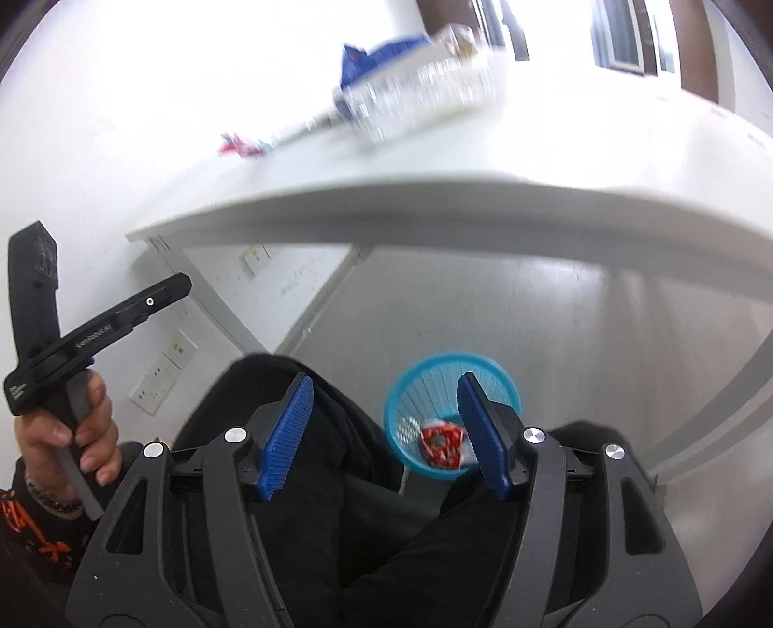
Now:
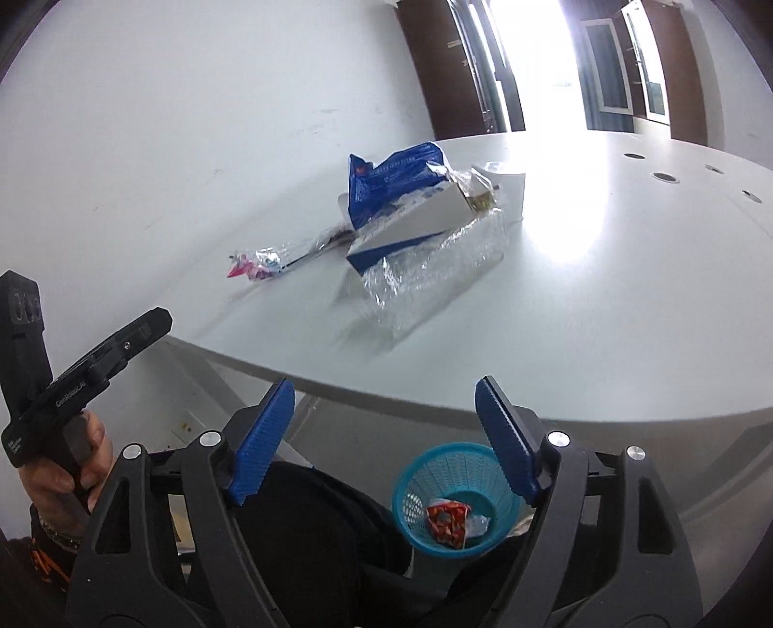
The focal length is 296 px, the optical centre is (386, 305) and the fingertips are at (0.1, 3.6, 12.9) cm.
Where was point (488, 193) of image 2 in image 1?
[471, 44]
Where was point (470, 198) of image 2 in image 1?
[453, 49]
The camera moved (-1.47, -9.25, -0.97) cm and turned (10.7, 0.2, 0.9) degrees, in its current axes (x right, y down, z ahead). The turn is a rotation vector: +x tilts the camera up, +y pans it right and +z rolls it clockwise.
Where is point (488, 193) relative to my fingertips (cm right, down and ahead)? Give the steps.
Same point in image 1: (471, 44)
Lens distortion: too large to triangulate
Estimated depth ~ 23.4 cm
Right of the camera ~ 8.9 cm
Down from the camera ~ -9.7 cm
Offset = (right, down, depth) - fingertips = (8.9, -9.7, 23.4) - (0.1, 3.6, 12.9) = (8.8, -13.3, 10.5) cm
Between the fingers? no
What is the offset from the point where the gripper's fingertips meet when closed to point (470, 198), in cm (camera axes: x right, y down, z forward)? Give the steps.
Same point in image 1: (453, 49)
Lens distortion: too large to triangulate
Estimated depth ~ 24.0 cm
Right of the camera ~ 7.4 cm
Down from the camera ~ -9.4 cm
Offset = (right, down, depth) - fingertips = (7.4, -9.4, 24.0) - (0.1, 3.6, 12.9) = (7.3, -13.0, 11.1) cm
Between the fingers? no
